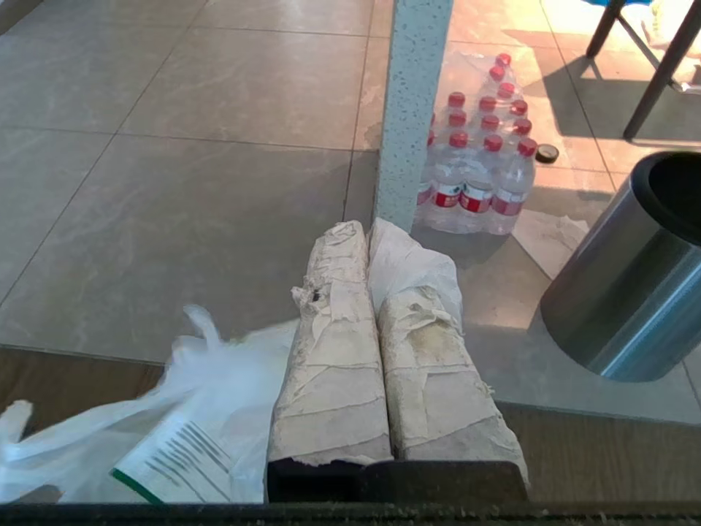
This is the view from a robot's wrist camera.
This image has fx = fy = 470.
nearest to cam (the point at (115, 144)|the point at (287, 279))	point at (287, 279)
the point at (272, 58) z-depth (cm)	148.5
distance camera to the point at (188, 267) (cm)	93.1
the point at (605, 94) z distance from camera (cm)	139.8
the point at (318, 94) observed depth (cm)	135.4
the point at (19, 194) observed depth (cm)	104.4
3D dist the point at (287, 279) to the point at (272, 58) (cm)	89.0
